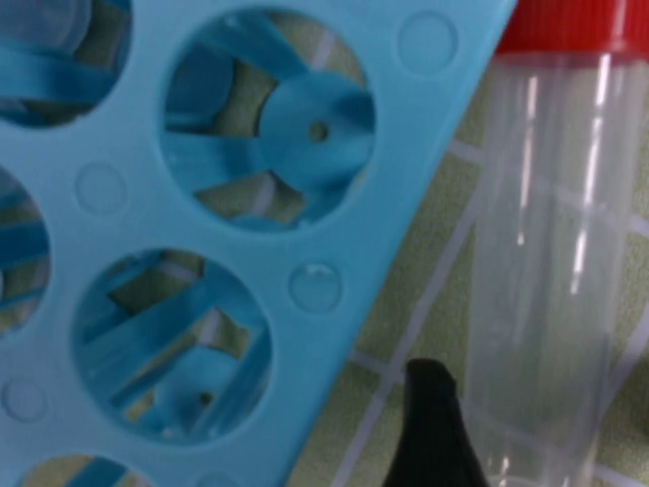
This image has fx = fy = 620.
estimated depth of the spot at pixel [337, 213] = 7.5 cm
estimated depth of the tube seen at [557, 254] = 11.5 cm
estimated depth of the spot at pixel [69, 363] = 8.3 cm
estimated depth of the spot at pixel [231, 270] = 7.7 cm
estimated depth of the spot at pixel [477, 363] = 12.4 cm
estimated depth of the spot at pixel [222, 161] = 9.6 cm
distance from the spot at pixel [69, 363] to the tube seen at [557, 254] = 8.5 cm
